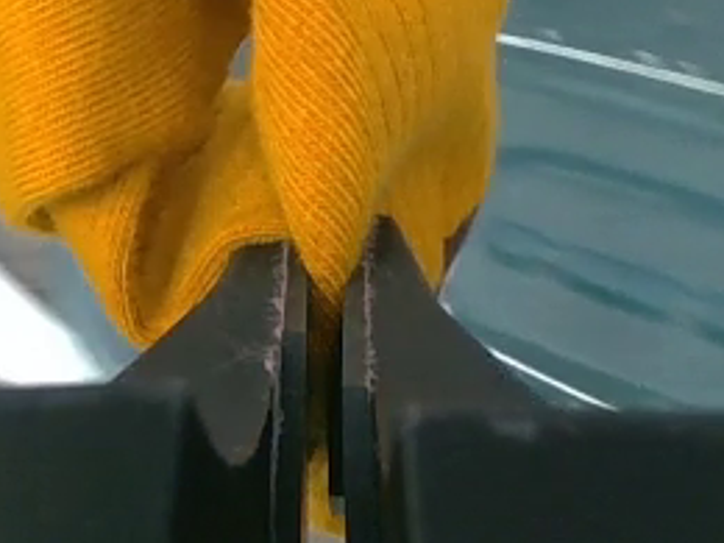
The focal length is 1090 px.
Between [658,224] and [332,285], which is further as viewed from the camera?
[658,224]

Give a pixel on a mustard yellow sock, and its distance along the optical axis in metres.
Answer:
(226,43), 0.127 metres

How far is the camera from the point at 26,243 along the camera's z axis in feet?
1.565

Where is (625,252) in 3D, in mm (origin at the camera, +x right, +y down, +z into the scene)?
(99, -8, 414)

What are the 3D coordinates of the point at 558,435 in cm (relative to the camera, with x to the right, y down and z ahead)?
(0.6, 0.5, 3.7)

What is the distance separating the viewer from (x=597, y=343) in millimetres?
402

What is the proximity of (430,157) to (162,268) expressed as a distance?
3.6cm

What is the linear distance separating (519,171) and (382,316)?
1.118ft

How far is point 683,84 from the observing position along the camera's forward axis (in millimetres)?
431

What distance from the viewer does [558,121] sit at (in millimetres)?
444

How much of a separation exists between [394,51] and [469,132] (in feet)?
0.129

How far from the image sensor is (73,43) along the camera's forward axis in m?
0.112

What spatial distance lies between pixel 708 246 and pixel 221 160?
1.033 feet

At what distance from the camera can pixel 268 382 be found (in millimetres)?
91

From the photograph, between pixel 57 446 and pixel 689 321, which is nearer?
pixel 57 446

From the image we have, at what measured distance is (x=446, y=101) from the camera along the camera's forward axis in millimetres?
135

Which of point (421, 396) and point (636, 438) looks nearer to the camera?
point (636, 438)

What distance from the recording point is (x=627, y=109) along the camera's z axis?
43.7 cm
